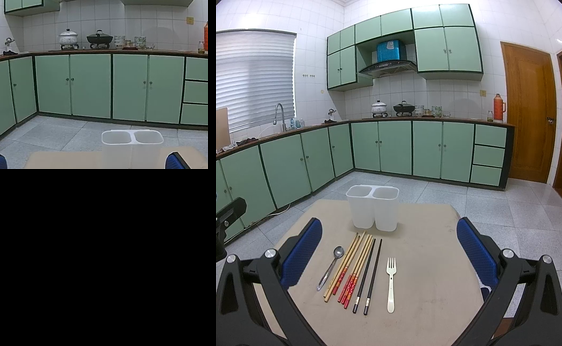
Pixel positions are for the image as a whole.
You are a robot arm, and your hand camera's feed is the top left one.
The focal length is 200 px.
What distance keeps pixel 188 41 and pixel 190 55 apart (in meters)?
0.559

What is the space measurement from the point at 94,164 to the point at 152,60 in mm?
1464

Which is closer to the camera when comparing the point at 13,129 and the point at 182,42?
the point at 13,129

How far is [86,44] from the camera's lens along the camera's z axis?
8.324 ft

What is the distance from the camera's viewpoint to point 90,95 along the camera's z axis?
2.101 metres

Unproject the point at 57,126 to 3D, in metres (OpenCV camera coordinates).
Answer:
(-0.494, 0.446, 2.030)

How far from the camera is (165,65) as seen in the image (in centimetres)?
182.1

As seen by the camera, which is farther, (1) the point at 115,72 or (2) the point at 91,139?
(1) the point at 115,72

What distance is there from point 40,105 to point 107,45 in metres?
1.083

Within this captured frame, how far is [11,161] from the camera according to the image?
4.337 ft

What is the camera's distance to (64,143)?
1.655 m

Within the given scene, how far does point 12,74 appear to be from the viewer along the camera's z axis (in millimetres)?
1838

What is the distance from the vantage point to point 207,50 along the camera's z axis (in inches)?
72.13

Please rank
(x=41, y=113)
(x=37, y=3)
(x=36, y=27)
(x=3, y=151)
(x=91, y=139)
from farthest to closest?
1. (x=36, y=27)
2. (x=41, y=113)
3. (x=37, y=3)
4. (x=91, y=139)
5. (x=3, y=151)

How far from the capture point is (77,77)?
6.876 ft

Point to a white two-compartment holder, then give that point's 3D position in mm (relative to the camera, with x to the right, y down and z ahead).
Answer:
(130, 156), at (66, 169, 444)

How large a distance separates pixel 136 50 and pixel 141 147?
1615mm

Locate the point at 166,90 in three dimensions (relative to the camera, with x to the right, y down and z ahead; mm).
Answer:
(614, 51, 1864)
